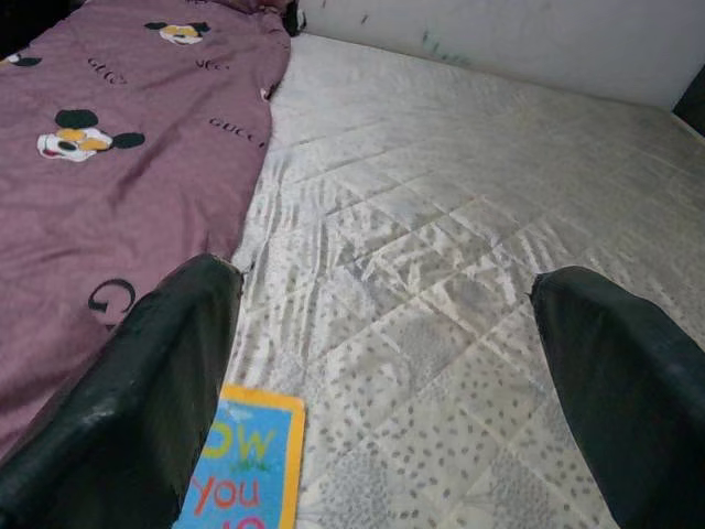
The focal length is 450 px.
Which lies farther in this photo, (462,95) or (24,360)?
(462,95)

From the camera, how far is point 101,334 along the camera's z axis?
1.289 feet

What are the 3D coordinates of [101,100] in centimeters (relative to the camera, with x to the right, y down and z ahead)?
(-41.1, -26.3, 74.0)

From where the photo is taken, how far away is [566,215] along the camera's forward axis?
0.815 m

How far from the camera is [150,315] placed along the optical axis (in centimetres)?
7.0

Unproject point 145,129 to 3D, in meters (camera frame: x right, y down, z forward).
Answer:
(-0.321, -0.205, 0.702)

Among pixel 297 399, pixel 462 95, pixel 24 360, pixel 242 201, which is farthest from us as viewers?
pixel 462 95

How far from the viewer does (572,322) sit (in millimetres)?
86

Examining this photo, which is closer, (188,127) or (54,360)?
(54,360)

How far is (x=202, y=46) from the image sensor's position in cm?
96.4

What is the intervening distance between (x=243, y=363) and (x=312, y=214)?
273mm

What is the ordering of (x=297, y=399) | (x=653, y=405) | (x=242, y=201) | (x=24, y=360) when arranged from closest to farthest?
(x=653, y=405), (x=24, y=360), (x=297, y=399), (x=242, y=201)

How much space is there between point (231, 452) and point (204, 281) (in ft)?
1.140

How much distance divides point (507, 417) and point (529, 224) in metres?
0.393

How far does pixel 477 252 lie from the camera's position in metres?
0.678

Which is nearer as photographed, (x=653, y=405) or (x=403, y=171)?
(x=653, y=405)

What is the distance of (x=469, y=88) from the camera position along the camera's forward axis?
121.2 centimetres

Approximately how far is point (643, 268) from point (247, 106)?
2.415 feet

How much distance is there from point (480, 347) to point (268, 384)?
0.255 meters

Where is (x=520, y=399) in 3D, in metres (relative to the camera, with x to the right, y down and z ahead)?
(0.186, 0.153, 0.496)

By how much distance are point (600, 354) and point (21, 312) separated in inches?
17.04

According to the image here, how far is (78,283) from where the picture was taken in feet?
1.495

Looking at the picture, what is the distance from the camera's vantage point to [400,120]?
96.9 centimetres
